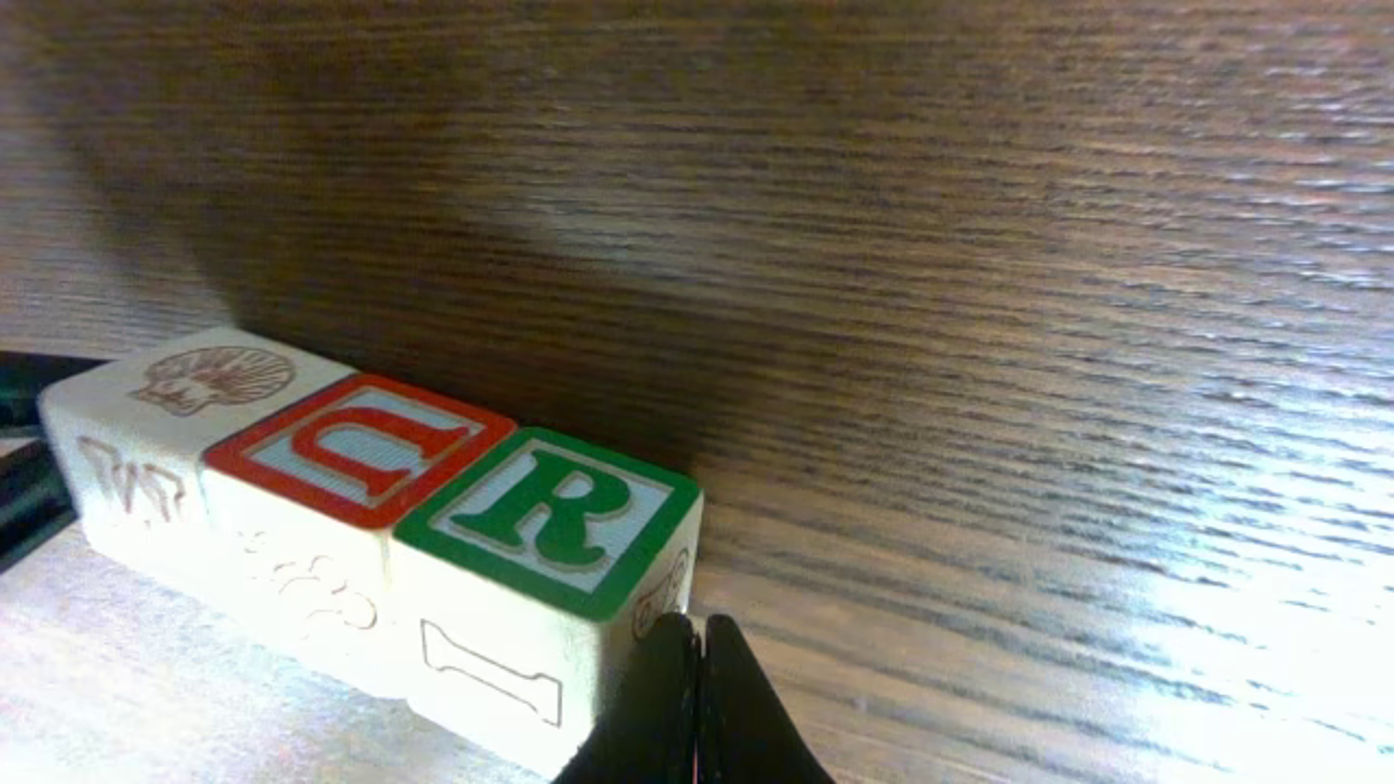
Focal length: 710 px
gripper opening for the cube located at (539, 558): 0.03m.
